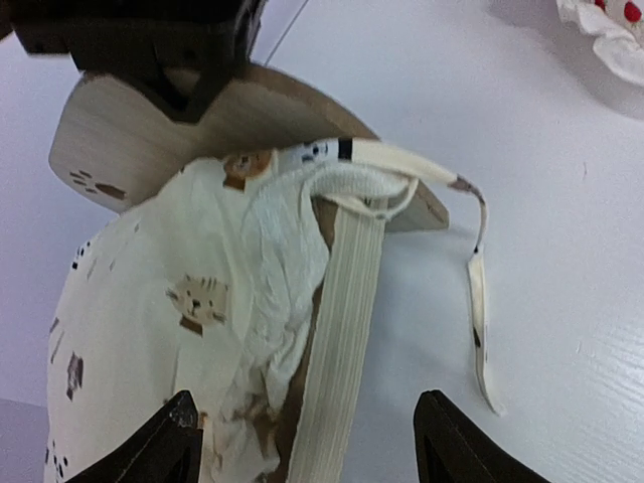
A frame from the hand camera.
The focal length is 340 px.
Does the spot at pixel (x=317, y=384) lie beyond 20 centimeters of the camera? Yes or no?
No
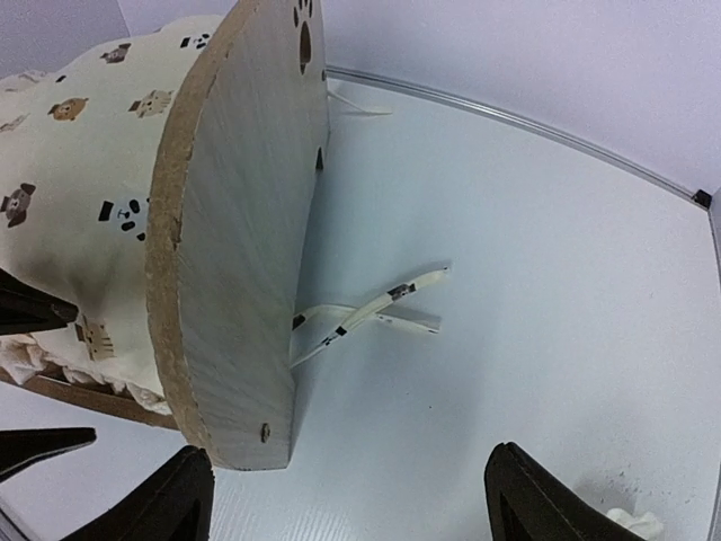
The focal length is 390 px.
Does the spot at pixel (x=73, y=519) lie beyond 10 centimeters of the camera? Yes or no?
Yes
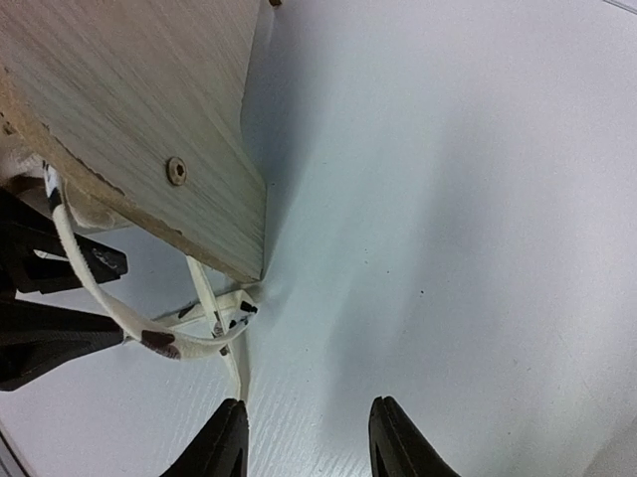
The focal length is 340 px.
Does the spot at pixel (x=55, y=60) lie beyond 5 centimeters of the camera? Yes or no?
Yes
